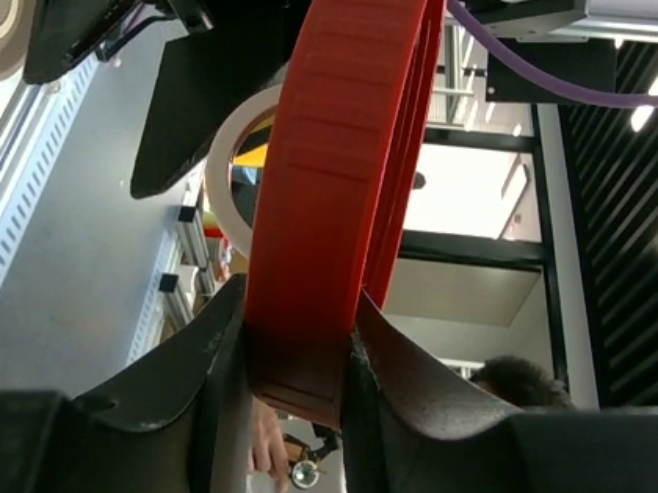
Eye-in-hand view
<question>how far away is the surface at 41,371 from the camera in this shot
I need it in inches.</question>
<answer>21.7</answer>
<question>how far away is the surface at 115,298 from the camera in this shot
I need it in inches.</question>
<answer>28.4</answer>
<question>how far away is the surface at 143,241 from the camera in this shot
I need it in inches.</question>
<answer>31.7</answer>
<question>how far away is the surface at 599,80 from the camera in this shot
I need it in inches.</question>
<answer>40.4</answer>
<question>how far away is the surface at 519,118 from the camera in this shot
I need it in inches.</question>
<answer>202.7</answer>
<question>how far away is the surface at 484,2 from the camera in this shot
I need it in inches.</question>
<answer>17.4</answer>
